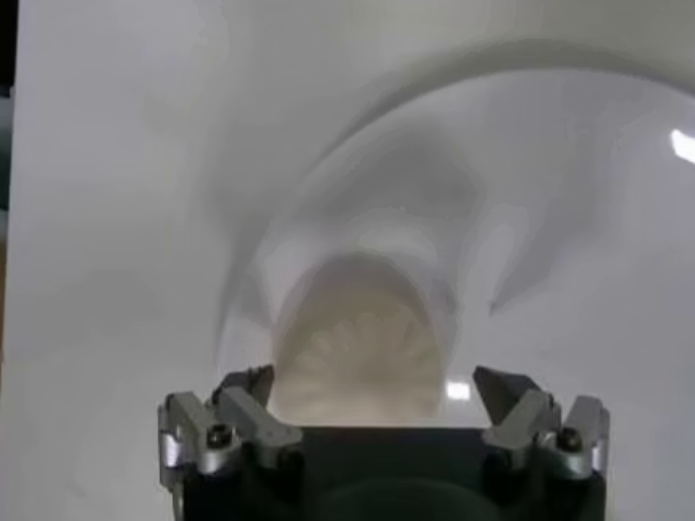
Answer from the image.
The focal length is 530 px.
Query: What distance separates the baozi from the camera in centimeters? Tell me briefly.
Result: Looks like 23.2 centimetres.
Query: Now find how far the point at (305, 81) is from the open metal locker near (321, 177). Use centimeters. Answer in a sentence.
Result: No open metal locker in view, so I can't say.
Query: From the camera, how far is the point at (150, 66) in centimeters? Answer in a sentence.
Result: The point at (150, 66) sits about 27.1 centimetres away.
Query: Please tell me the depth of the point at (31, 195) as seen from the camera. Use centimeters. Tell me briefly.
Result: Around 27.4 centimetres.
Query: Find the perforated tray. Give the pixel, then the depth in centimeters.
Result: This photo doesn't show any perforated tray.
